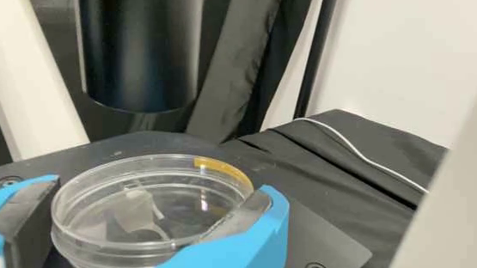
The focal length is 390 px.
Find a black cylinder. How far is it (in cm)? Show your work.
Pixel: (140, 3)
Endpoints: (81, 34), (199, 34)
Apparent span = 199 - 81 = 118 px
True span ≈ 4.1 cm
Depth = focal length · true span / apparent span = 390 · 4.1 / 118 = 13.6 cm
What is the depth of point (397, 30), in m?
0.797
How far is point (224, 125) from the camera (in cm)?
109.9
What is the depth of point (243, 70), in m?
1.024
